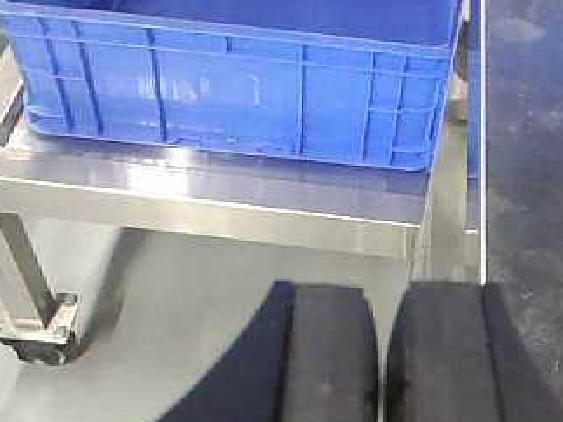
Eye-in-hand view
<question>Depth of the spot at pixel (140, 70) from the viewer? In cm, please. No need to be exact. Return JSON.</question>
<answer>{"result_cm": 80}</answer>
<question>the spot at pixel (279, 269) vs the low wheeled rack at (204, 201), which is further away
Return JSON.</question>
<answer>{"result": "spot at pixel (279, 269)"}</answer>
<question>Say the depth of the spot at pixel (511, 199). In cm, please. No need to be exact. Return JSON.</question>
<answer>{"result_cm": 34}</answer>
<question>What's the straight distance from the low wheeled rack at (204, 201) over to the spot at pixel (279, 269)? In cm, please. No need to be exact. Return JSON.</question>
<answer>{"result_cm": 44}</answer>
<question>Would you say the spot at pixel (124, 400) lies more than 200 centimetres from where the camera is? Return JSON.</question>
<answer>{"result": false}</answer>
